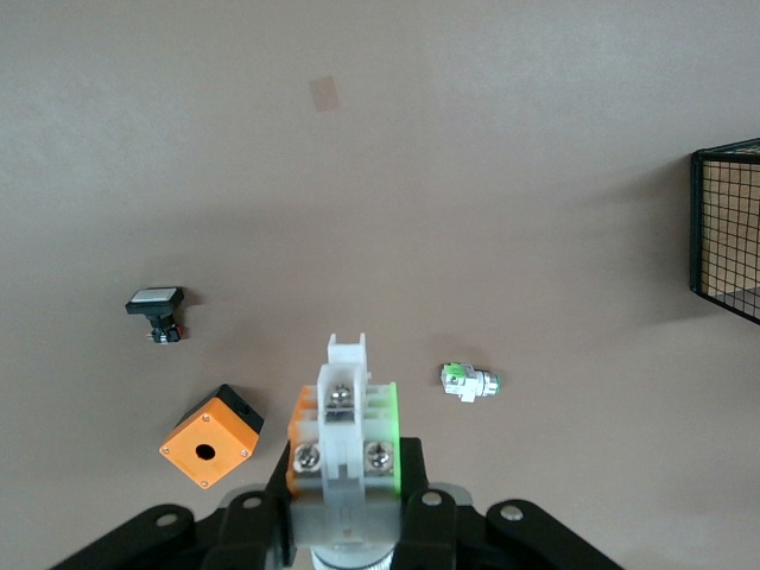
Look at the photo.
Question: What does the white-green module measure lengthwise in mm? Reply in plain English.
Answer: I'd put the white-green module at 70 millimeters.

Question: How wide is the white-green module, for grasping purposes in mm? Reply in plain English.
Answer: It measures about 43 millimeters.

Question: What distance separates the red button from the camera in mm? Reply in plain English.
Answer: Depth: 483 millimeters.

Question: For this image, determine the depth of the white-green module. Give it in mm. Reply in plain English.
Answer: About 514 millimeters.

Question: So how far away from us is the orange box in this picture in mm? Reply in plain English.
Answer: Its depth is about 497 millimeters.

